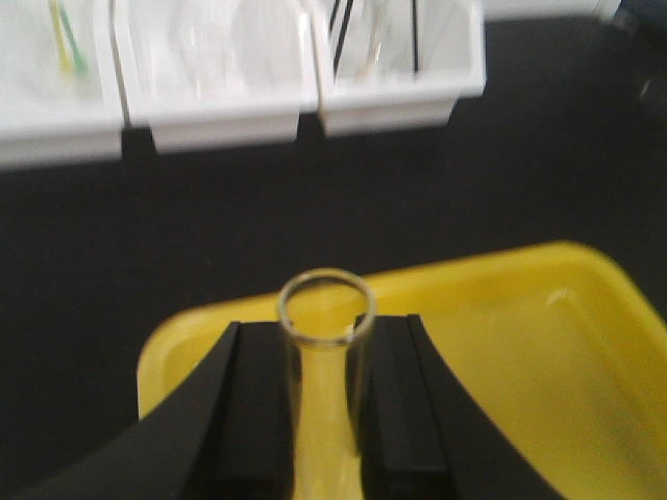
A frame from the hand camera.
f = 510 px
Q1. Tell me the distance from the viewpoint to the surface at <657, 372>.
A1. 33.3 centimeters

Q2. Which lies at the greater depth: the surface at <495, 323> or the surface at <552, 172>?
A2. the surface at <552, 172>

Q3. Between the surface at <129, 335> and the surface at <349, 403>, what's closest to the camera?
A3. the surface at <349, 403>

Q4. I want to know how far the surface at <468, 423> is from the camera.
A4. 7.8 centimeters

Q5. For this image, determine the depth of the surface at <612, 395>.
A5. 34.2 centimeters

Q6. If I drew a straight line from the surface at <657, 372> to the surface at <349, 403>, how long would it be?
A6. 32.6 centimeters

